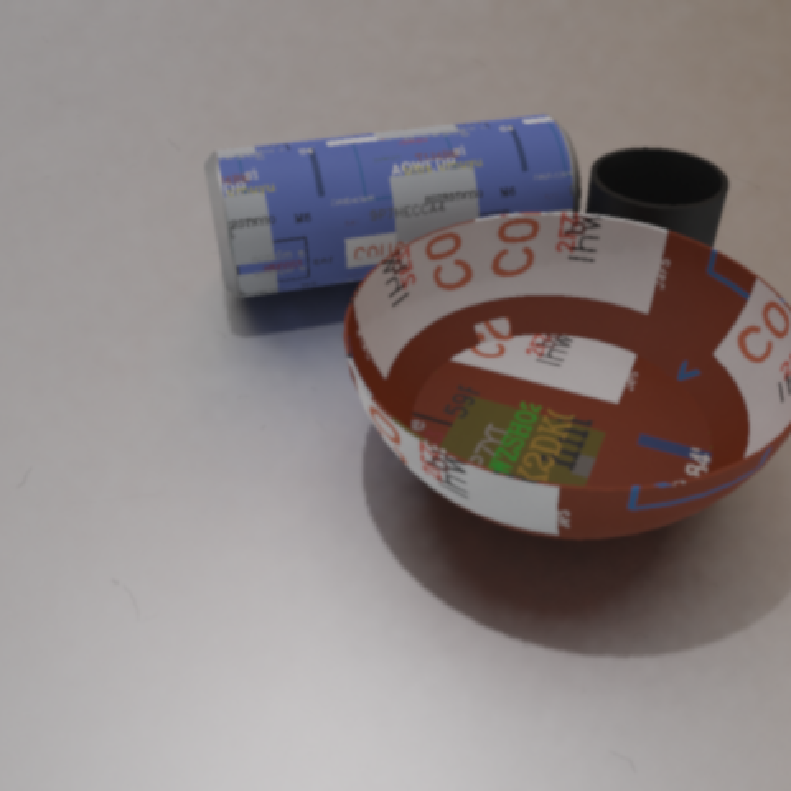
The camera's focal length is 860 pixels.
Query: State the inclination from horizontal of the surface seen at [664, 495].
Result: Approximately 84 degrees
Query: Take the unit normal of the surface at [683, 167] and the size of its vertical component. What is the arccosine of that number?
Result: Approximately 90 degrees
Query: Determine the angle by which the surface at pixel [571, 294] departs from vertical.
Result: Approximately 32 degrees
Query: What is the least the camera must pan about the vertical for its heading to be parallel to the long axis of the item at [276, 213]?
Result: Approximately 78 degrees
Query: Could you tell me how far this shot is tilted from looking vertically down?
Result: Approximately 50 degrees
